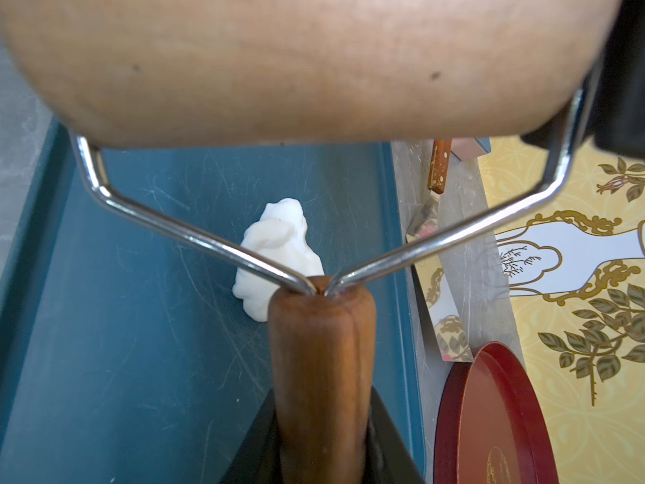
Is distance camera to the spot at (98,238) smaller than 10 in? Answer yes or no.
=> yes
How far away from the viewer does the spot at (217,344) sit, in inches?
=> It's about 6.1 in away.
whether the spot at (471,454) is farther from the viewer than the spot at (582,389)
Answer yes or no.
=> no
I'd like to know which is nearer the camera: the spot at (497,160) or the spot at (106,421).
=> It looks like the spot at (106,421) is nearer.
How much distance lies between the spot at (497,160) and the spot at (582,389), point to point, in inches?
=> ~16.6 in
